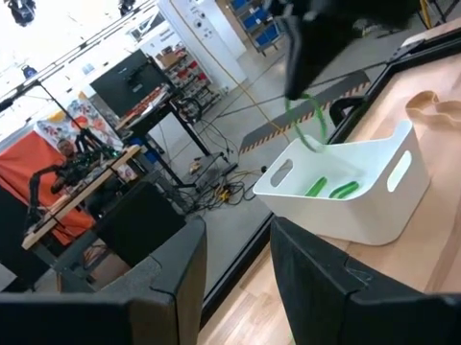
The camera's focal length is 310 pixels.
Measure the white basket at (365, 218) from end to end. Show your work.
Actual size ~ 19.8 cm
Edges: (266, 204), (427, 176)
Size in the image = sqrt((427 - 266)**2 + (204 - 176)**2) = 163 px
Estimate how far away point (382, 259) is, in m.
0.33
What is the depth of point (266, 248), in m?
0.47
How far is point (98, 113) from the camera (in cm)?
307.5
